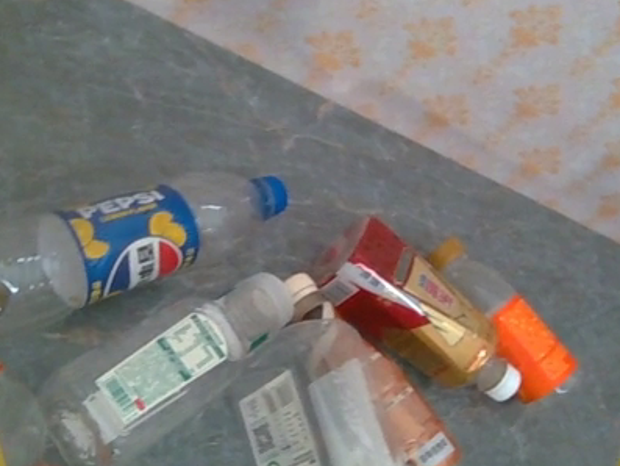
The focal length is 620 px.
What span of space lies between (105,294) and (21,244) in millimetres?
54

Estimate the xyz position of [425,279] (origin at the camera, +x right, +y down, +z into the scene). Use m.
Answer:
(0.085, 0.034, 0.456)

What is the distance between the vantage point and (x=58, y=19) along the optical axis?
0.48m

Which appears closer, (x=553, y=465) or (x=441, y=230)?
(x=553, y=465)

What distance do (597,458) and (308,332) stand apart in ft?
1.21

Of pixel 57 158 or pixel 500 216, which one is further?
pixel 500 216

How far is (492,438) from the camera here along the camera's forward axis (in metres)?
0.51

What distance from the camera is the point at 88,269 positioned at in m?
0.33

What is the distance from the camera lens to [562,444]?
21.56 inches

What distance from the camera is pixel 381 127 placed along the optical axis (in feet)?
2.10

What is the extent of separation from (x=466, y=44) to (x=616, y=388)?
0.38m

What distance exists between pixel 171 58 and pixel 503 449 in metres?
0.43

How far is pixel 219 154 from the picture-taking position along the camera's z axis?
497 mm

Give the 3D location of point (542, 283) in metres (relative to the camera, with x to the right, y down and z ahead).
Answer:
(0.248, 0.054, 0.658)

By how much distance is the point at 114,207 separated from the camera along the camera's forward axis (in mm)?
351

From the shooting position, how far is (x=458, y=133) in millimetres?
676

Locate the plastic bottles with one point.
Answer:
(130,249)

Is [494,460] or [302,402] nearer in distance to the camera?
[302,402]
